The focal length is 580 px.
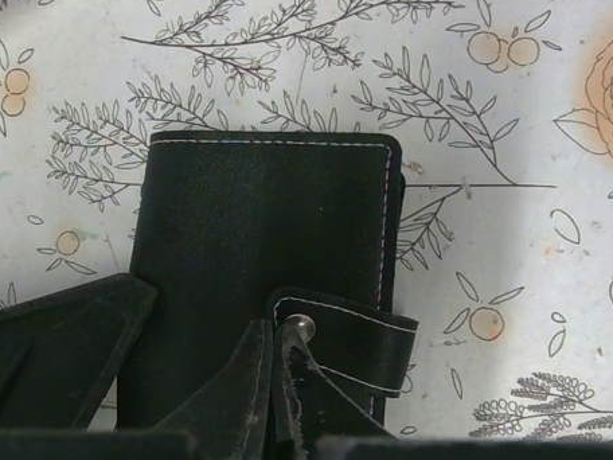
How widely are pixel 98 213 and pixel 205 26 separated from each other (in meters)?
0.067

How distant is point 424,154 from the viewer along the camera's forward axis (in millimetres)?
168

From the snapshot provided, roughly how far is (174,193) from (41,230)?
53mm

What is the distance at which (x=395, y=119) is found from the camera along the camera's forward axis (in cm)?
17.0

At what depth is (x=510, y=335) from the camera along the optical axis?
0.524 feet

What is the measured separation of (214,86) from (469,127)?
77 mm

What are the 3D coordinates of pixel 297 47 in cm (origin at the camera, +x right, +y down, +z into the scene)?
(-0.3, -5.4, 17.7)

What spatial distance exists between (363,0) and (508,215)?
0.246 ft

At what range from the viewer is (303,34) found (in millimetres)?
177

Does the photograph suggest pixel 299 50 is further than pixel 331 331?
Yes

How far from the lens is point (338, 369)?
0.154m

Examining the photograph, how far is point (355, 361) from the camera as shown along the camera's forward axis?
154 millimetres

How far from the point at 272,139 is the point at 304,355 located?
7.2 cm

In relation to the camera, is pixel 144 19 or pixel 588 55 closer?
pixel 588 55

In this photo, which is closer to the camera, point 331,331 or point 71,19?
point 331,331

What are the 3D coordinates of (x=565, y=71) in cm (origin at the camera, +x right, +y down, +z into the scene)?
(7.0, -4.3, 16.3)

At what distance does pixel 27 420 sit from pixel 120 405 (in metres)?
0.031

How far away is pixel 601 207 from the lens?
0.159m

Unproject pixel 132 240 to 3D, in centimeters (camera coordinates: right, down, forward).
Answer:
(-5.5, 0.3, 18.1)

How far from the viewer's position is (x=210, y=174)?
166 mm

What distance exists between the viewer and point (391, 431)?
163mm
